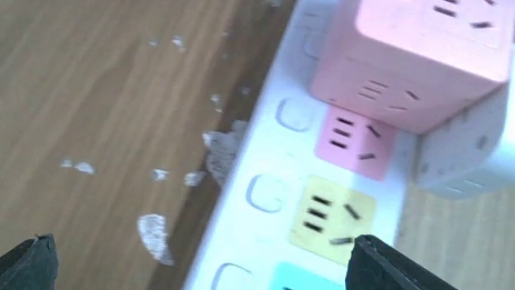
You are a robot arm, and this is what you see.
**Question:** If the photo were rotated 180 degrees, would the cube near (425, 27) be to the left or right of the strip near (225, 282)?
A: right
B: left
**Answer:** B

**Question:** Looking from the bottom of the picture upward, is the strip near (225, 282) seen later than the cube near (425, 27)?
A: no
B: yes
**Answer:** A

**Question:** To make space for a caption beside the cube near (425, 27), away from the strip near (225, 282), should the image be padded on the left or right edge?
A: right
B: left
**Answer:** A

